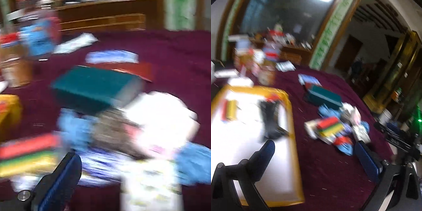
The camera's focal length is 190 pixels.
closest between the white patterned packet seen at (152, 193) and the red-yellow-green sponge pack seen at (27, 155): the white patterned packet
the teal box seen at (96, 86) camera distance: 31.6 cm
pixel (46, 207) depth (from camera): 7.2 cm
